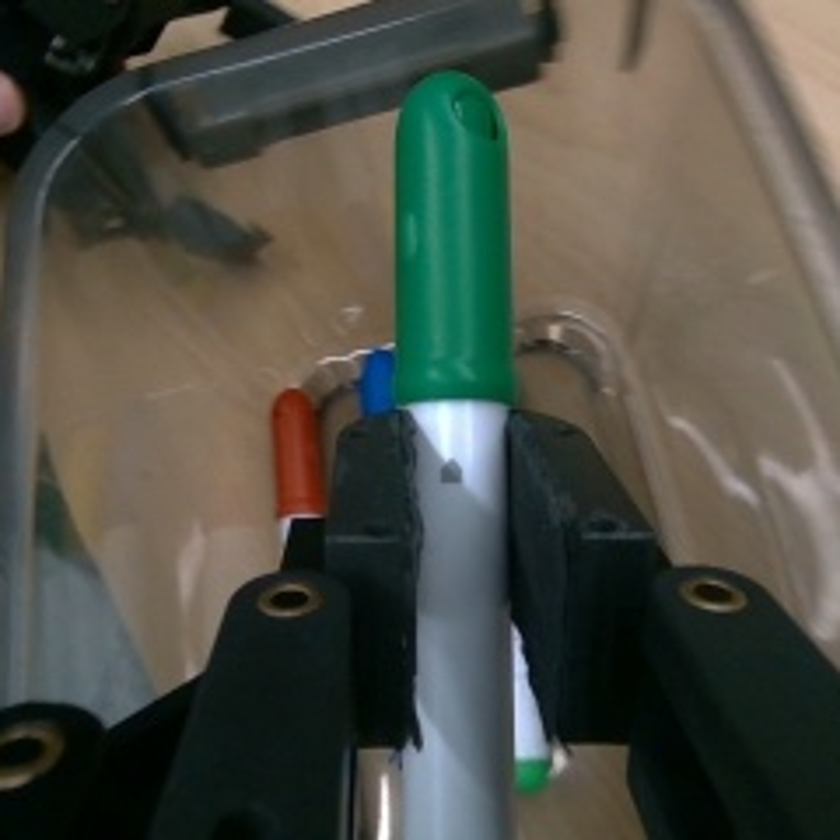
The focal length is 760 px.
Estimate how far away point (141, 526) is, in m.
0.281
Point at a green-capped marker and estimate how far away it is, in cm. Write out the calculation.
Position in the image: (453, 264)
Edges: (397, 238), (509, 238)
Size in the image = 509 − 397 = 112 px
Physical size ≈ 1.7 cm
Depth = focal length × physical size / size in the image = 760 × 1.7 / 112 = 11.5 cm
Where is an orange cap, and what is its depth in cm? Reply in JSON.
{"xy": [299, 453], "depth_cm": 25.9}
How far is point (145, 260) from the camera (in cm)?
21.3
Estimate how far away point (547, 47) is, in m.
0.178
